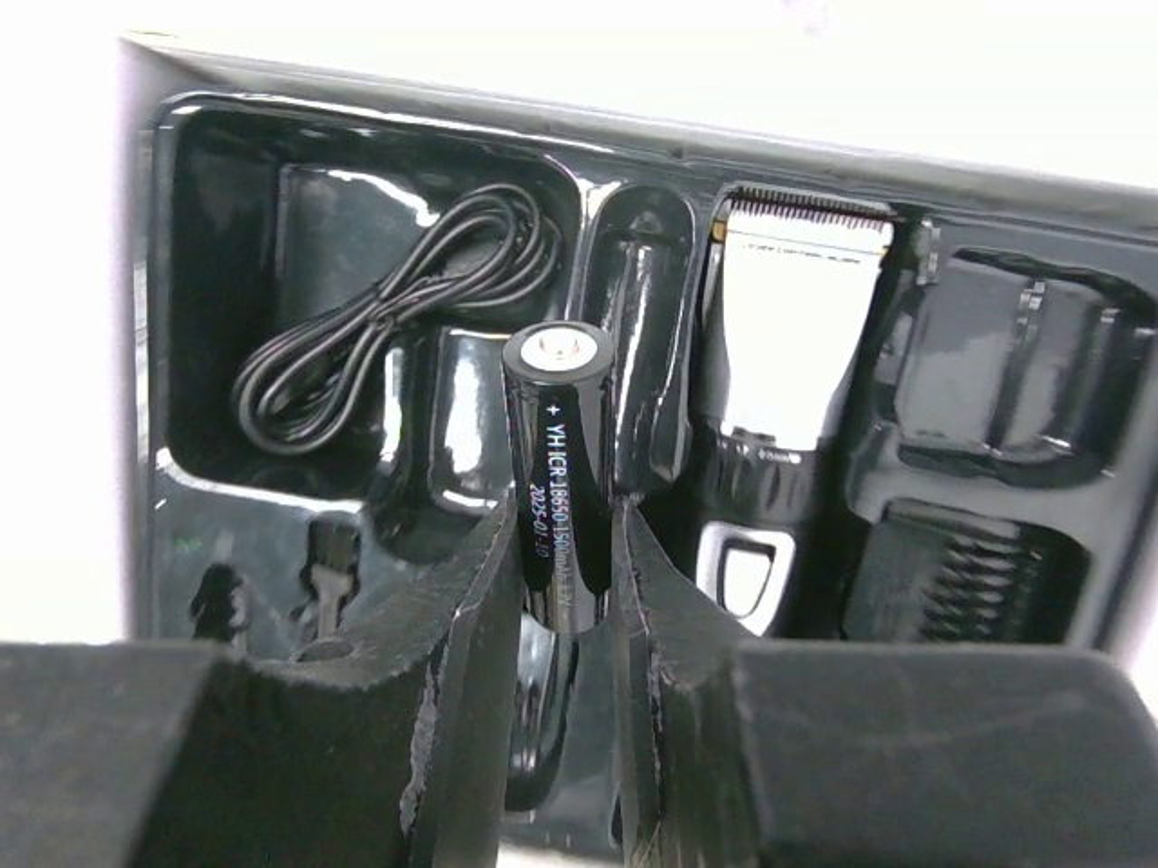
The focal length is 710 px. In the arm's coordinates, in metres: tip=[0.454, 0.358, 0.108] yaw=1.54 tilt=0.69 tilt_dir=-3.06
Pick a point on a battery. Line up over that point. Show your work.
Battery: pixel (556, 362)
Going straight down, the gripper lands at: (567, 518)
Offset right in the image ≈ 0.002 m
Offset up in the image ≈ 0.035 m
Image right, in the arm's axes = (cos(yaw), sin(yaw)) = (cos(1.54), sin(1.54)) = (0.031, 1.000)
Image up, in the arm's axes = (-sin(yaw), cos(yaw)) = (-1.000, 0.031)
Move = offset right * image right + offset up * image up = 0.002 * (0.031, 1.000) + 0.035 * (-1.000, 0.031) = (-0.035, 0.003) m
New position = tip + move = (0.454, 0.358) + (-0.035, 0.003) = (0.419, 0.361) m
Distance to move = sqrt((-0.035)^2 + 0.003^2) = 0.035 m
Lined up before moving (within 0.02 m)? 0.035 >= 0.02, so no
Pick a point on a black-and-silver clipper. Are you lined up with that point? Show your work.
Black-and-silver clipper: pixel (793, 261)
Going straight down, the gripper lands at: (567, 518)
Offset right in the image ≈ 0.051 m
Offset up in the image ≈ 0.054 m
Image right, in the arm's axes = (cos(yaw), sin(yaw)) = (cos(1.54), sin(1.54)) = (0.031, 1.000)
Image up, in the arm's axes = (-sin(yaw), cos(yaw)) = (-1.000, 0.031)
Move = offset right * image right + offset up * image up = 0.051 * (0.031, 1.000) + 0.054 * (-1.000, 0.031) = (-0.052, 0.053) m
New position = tip + move = (0.454, 0.358) + (-0.052, 0.053) = (0.402, 0.411) m
Distance to move = sqrt((-0.052)^2 + 0.053^2) = 0.074 m
Lined up (within 0.02 m)? 0.074 >= 0.02, so no
